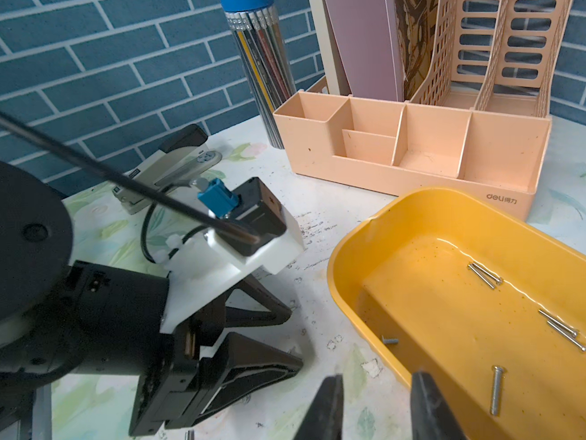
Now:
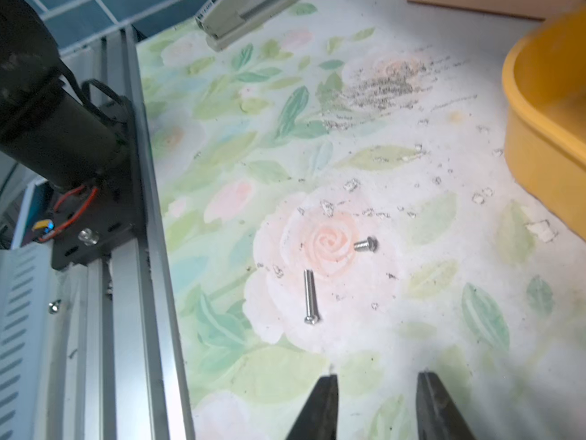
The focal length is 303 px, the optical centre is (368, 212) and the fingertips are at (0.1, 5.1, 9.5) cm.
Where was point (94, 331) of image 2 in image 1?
out of view
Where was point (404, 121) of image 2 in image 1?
[283, 279]
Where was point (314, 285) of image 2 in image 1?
out of view
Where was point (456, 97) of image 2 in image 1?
[324, 257]
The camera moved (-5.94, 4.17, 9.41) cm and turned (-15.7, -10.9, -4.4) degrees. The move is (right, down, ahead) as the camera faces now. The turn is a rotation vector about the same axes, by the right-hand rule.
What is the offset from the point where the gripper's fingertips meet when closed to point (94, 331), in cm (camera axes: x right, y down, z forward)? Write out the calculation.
Same point in image 1: out of view, so can't triangulate
Depth: about 21.1 cm
Right of the camera: about -19.3 cm
Down from the camera: about 7.7 cm
Offset = (right, down, depth) - fingertips = (-19.3, 7.7, 21.1) - (0.1, 5.1, 9.5) = (-19.4, 2.6, 11.6) cm
Between the fingers? no
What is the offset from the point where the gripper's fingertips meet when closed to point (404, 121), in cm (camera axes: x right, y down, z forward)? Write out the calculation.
Same point in image 1: (283, 279)
Lens distortion: small, but non-square pixels can throw off triangulation
Depth: about 25.6 cm
Right of the camera: about 3.0 cm
Down from the camera: about -7.2 cm
Offset = (right, down, depth) - fingertips = (3.0, -7.2, 25.6) - (0.1, 5.1, 9.5) = (2.9, -12.3, 16.1) cm
Between the fingers? no
